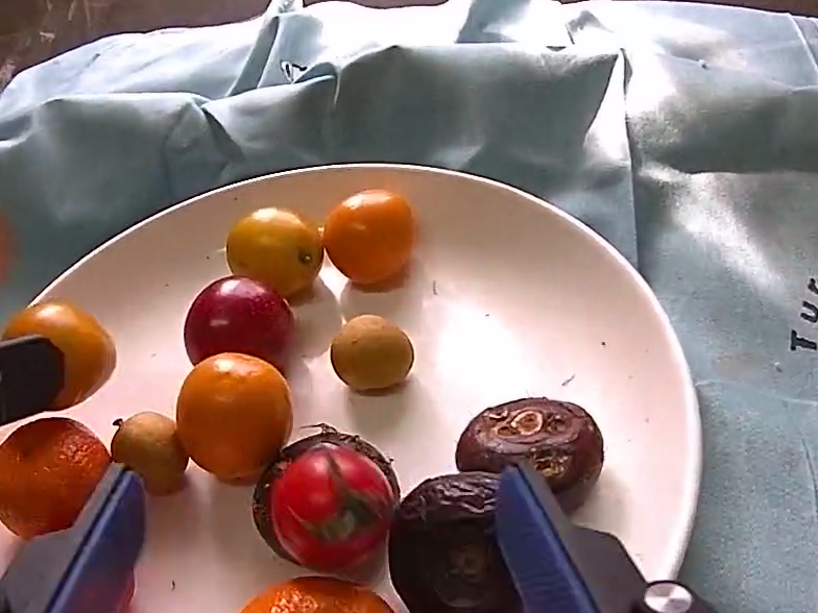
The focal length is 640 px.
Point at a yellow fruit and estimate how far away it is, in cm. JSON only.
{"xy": [272, 247], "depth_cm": 24.6}
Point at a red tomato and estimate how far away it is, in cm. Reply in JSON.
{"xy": [331, 501], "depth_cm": 16.9}
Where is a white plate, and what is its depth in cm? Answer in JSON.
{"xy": [510, 303], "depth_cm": 23.6}
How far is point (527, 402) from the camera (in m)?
0.184
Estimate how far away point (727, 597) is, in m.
0.135
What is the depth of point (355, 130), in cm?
30.4
